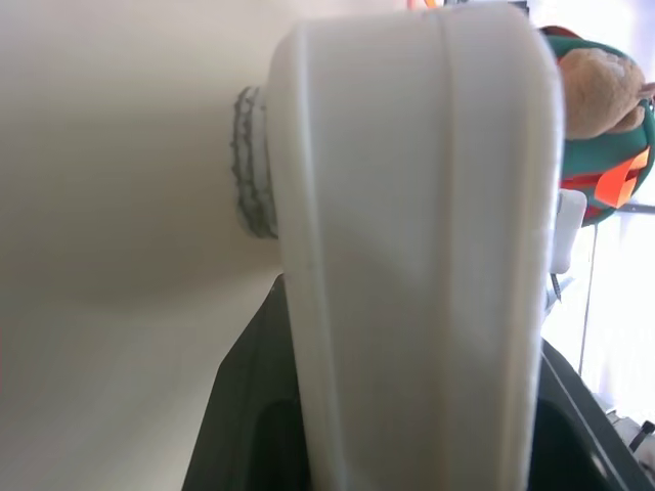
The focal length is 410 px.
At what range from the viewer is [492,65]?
5.4 centimetres

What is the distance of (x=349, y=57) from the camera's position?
0.179ft

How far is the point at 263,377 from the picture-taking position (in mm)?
62

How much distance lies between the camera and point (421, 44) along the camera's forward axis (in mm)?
55

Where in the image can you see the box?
[409,257]

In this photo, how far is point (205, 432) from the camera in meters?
0.058

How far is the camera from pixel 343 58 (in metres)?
0.055

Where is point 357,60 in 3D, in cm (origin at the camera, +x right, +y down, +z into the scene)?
(0.4, -2.5, 5.4)

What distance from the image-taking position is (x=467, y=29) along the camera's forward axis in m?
0.055

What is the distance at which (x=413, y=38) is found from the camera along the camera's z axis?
0.055 meters
